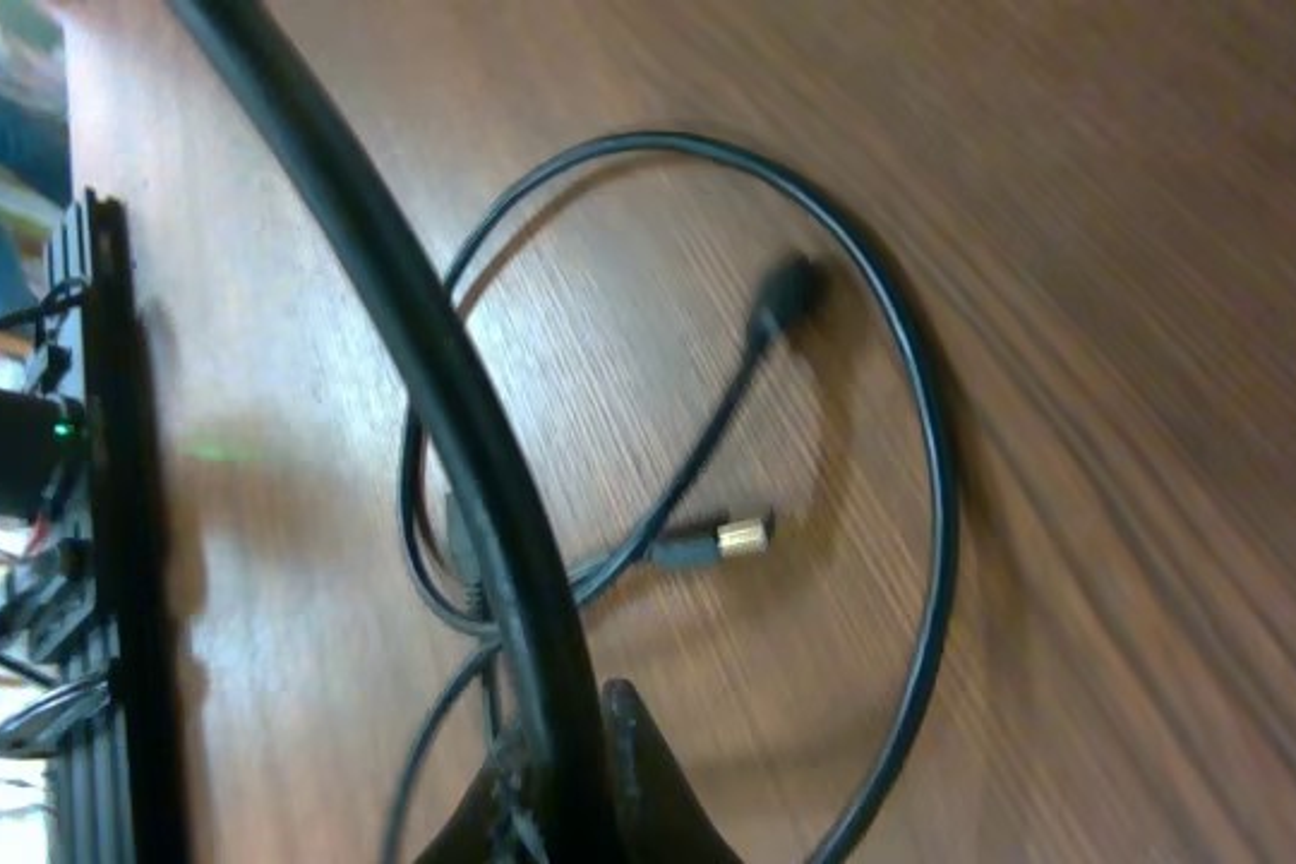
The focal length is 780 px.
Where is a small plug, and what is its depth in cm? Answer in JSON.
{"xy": [793, 291], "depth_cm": 20.3}
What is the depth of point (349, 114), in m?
0.364
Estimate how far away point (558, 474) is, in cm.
24.1
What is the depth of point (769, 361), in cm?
20.8
